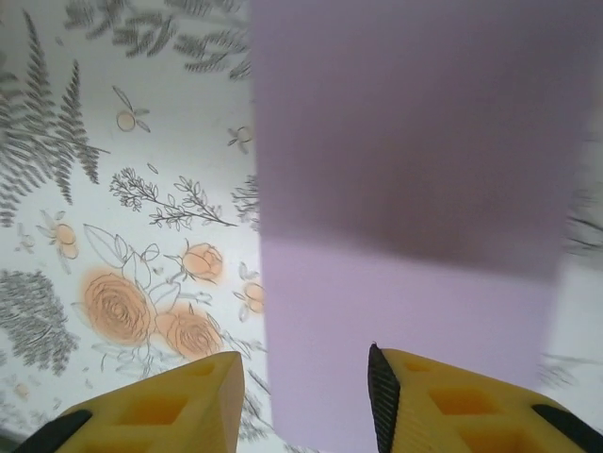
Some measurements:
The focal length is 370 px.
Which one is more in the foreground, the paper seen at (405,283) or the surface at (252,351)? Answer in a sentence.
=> Between the paper seen at (405,283) and the surface at (252,351), the one that comes first in depth is the paper seen at (405,283).
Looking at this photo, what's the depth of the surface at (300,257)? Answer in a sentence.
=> From where the picture was taken, the surface at (300,257) is about 14.6 cm away.
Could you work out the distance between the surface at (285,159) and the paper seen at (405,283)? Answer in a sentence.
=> distance from the surface at (285,159) to the paper seen at (405,283) is roughly 6.5 cm
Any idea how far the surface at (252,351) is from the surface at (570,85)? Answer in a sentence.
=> Taking depth into account, the surface at (252,351) and the surface at (570,85) are 15.3 cm apart.
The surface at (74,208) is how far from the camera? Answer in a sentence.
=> Along the camera's viewing axis, the surface at (74,208) is 16.8 cm out.
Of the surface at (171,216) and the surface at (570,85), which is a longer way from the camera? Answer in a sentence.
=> Given the surface at (171,216) and the surface at (570,85), the farther one from the lens is the surface at (171,216).
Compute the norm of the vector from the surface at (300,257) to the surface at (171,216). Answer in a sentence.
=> A straight line from the surface at (300,257) to the surface at (171,216) would be 5.8 cm long.
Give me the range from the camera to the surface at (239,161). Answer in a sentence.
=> Measured from the camera, the surface at (239,161) is 14.1 cm away.
